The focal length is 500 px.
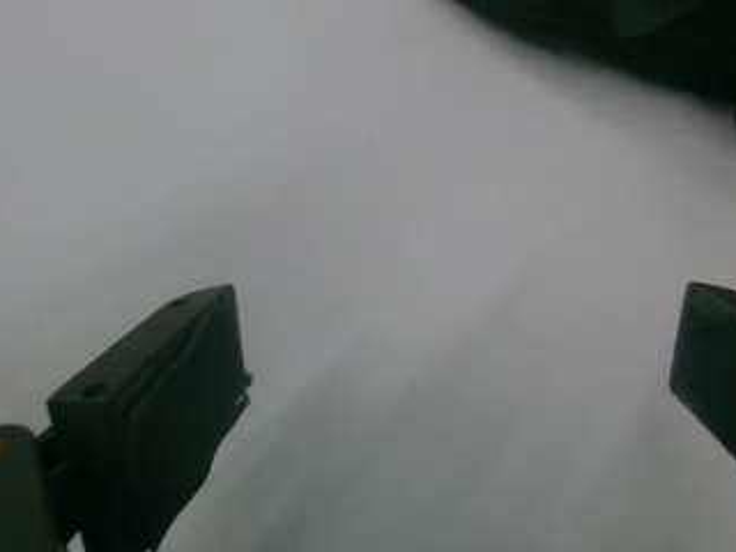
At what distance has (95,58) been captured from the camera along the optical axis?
0.668ft

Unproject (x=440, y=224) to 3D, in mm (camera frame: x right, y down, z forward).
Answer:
(24, -17, 164)

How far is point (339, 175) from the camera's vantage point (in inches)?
6.87

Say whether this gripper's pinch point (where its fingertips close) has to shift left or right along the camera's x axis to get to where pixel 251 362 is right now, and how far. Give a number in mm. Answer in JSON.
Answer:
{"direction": "left", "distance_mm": 50}

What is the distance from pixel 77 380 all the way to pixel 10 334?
96 mm

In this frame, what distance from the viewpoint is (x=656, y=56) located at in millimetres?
200

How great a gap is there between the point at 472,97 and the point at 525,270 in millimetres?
83

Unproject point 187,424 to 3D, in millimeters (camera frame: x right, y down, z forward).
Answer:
(-26, 22, 75)

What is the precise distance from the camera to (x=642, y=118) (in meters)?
0.196

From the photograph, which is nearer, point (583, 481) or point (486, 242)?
point (583, 481)

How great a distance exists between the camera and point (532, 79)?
0.207 m

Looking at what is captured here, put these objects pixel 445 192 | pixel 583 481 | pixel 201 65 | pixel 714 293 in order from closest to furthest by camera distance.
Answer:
pixel 714 293
pixel 583 481
pixel 445 192
pixel 201 65

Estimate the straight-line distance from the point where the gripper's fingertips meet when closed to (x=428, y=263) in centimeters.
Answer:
4.5

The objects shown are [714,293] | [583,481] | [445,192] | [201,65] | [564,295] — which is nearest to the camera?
[714,293]

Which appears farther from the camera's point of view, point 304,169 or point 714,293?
point 304,169

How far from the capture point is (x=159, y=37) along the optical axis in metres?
0.212

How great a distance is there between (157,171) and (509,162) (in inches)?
4.84

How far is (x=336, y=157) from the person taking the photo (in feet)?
0.587

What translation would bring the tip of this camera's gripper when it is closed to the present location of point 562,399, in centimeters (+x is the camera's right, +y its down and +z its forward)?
(3.5, 2.6, 2.1)

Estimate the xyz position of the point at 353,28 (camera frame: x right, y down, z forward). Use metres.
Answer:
(-0.006, -0.109, 0.221)

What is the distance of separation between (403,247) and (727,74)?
16.3cm

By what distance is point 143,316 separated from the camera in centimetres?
14.5

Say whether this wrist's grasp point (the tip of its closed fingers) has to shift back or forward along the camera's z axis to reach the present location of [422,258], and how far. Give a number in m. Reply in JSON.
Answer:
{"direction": "forward", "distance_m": 0.045}

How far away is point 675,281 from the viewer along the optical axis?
15.4cm

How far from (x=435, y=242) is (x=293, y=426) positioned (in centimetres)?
7.1

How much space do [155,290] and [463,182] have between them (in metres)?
0.105
